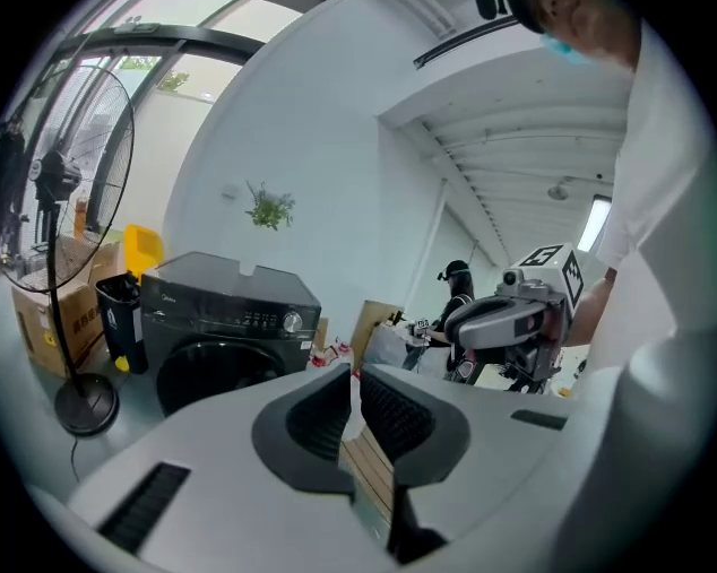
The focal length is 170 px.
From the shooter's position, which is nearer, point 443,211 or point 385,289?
point 385,289

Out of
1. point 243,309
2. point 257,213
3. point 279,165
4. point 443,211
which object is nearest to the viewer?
point 243,309

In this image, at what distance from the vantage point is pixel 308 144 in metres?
0.972

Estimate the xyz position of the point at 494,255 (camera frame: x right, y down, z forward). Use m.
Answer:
(3.560, -0.796, 3.732)

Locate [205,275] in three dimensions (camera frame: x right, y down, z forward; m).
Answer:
(-0.513, -0.037, 0.459)

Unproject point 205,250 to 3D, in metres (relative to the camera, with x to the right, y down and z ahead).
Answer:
(-0.958, -0.225, 0.844)

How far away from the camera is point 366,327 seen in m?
1.761

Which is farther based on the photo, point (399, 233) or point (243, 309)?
point (399, 233)

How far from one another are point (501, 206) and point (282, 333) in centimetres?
322.2

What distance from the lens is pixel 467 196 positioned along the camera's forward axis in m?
2.055

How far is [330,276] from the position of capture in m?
1.388

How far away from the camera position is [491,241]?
3.158 meters

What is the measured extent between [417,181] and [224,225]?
5.968 feet

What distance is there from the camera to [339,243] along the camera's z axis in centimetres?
135.0

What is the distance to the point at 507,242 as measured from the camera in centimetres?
309.6

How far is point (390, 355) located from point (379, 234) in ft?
3.753

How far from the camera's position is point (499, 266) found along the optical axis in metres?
4.249

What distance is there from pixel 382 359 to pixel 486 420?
1.716 metres

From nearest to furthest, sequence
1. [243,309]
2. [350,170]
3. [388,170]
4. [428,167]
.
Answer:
[243,309]
[350,170]
[388,170]
[428,167]

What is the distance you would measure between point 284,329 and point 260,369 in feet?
0.636

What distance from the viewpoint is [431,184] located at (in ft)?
5.723

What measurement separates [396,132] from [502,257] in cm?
447.2

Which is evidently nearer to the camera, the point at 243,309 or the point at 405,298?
the point at 243,309
